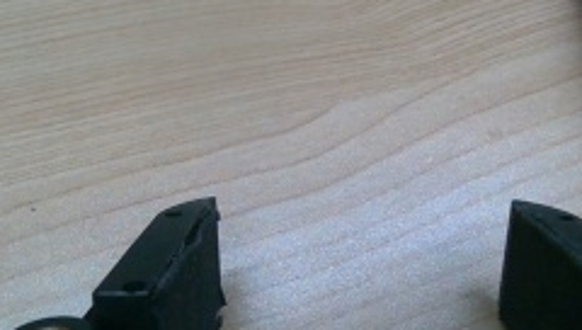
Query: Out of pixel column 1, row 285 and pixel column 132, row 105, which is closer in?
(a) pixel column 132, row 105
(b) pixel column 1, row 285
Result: b
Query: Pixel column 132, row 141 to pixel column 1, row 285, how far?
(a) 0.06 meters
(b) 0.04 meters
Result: b
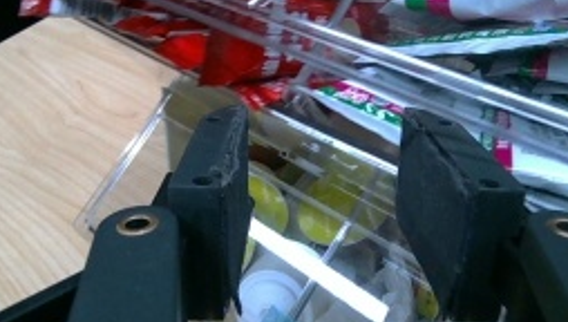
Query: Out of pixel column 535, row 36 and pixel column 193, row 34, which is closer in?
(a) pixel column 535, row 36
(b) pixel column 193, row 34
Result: a
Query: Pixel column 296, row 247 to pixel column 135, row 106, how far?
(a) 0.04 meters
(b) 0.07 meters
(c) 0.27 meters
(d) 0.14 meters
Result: c
